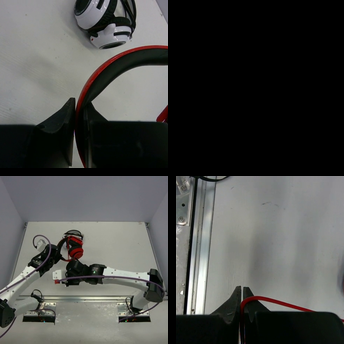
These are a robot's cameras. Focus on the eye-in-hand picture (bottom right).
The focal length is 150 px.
1. Lateral shift needed to align the end effector with the metal rail near (199, 242) (meters)? No need to be exact.
0.09 metres to the left
2. gripper pushed 0.07 metres where it points... still short of the metal rail near (199, 242)? True or false?
True
